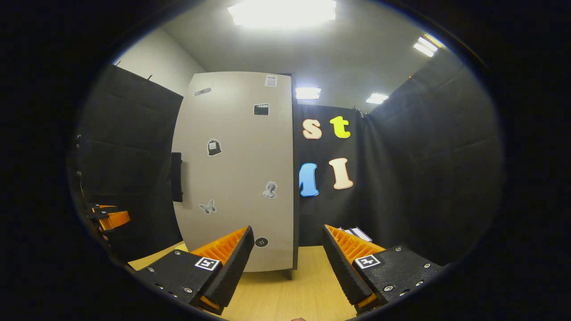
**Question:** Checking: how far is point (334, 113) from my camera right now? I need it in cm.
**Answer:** 130.7

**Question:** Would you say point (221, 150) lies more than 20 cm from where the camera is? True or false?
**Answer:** true

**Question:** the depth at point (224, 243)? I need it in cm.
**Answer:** 10.1

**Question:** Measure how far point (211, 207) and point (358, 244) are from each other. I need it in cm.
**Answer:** 37.4

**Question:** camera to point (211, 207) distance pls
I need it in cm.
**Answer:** 34.2

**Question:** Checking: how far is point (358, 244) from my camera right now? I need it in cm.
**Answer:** 9.1

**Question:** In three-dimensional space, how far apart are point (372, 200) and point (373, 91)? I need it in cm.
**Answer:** 262.5

